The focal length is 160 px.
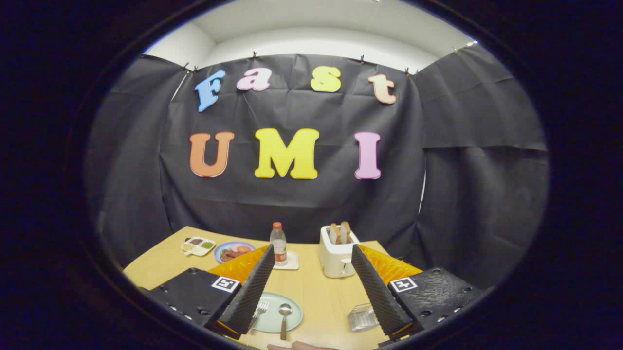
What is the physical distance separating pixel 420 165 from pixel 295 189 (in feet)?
2.576

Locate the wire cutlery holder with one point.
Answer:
(362, 317)

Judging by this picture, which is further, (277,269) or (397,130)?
(397,130)

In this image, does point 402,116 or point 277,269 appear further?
point 402,116

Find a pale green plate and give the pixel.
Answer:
(297, 311)

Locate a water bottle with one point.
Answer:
[279, 244]

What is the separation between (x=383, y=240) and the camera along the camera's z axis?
0.883 m

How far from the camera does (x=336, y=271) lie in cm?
45.1

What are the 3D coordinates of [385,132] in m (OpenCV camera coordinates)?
(0.411, -0.315, 0.832)

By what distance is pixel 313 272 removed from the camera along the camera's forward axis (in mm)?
504

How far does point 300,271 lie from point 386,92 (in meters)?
1.242

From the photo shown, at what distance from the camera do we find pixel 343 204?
0.863 metres

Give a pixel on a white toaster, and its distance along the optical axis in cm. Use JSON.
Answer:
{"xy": [336, 257], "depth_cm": 44.3}

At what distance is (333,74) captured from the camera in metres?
0.796

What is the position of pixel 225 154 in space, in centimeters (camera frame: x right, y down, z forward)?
(-52.3, -15.7, 78.9)

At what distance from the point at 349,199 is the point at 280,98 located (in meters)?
0.779

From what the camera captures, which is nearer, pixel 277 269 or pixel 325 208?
pixel 277 269

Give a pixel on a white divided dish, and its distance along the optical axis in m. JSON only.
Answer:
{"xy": [198, 246], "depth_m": 0.517}

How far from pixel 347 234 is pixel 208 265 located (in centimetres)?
60.0

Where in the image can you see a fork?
(261, 308)

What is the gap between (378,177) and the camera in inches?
33.87

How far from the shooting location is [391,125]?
32.47 inches

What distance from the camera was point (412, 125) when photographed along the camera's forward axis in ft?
2.673
